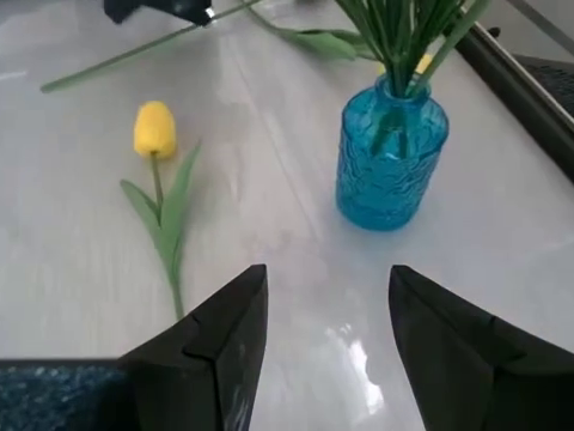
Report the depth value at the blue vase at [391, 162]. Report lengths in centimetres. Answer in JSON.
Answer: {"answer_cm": 22.4}
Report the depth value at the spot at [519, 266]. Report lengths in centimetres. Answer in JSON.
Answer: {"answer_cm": 26.3}
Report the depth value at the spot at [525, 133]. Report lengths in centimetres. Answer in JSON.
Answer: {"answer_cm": 32.4}
